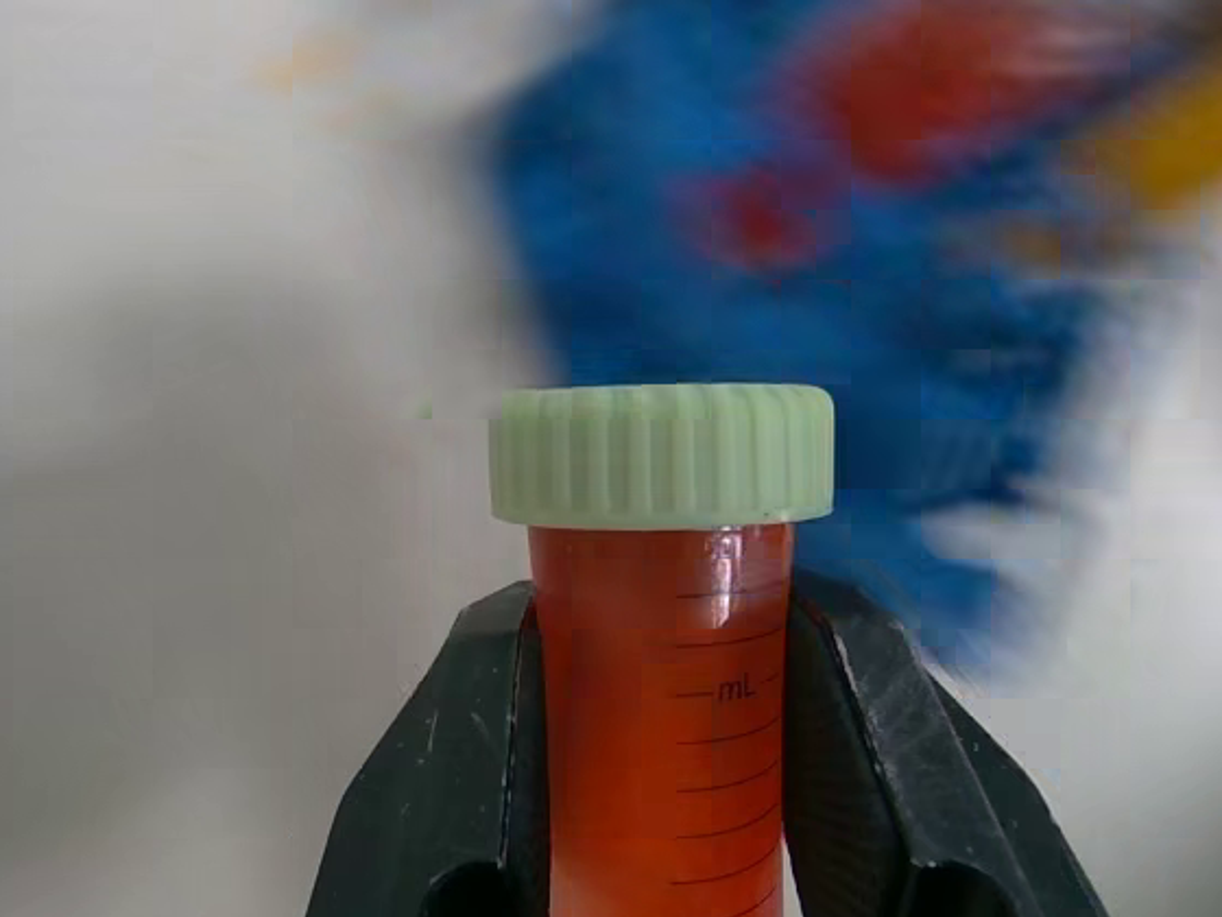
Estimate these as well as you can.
The longest visible dimension of the green cap is 0.03 m.
The green cap has a depth from the camera of 0.08 m.
